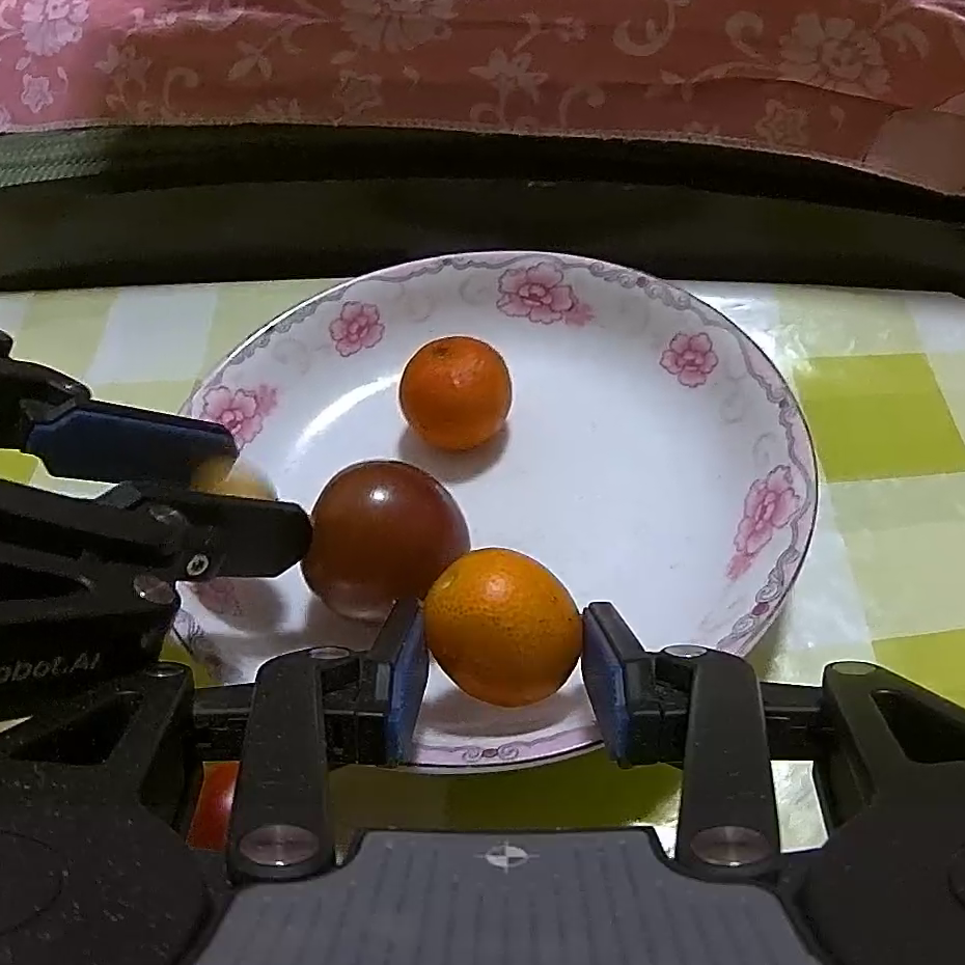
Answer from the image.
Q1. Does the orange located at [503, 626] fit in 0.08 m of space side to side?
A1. yes

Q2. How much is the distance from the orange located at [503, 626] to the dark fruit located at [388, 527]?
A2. 0.047 m

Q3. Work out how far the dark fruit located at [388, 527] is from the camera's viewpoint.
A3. 0.175 m

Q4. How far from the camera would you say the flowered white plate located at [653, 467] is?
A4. 0.227 m

